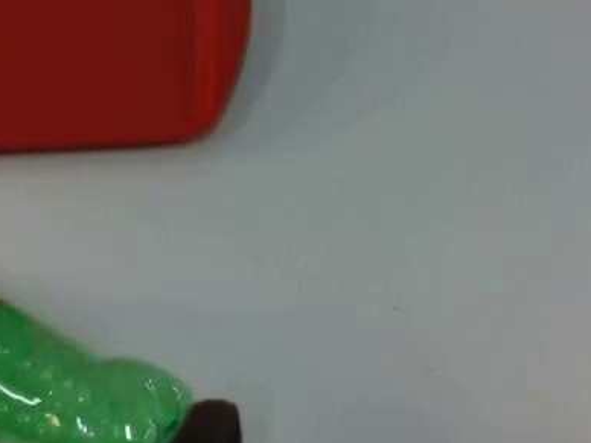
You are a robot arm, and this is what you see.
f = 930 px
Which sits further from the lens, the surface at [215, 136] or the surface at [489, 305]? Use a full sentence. Seen from the camera, of the surface at [489, 305] and the surface at [215, 136] the further one is the surface at [215, 136].
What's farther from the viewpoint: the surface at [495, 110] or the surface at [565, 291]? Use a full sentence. Seen from the camera, of the surface at [495, 110] and the surface at [565, 291] the further one is the surface at [495, 110].
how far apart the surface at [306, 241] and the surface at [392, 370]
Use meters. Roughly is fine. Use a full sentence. From the surface at [306, 241] to the surface at [392, 370] it is 0.09 meters.
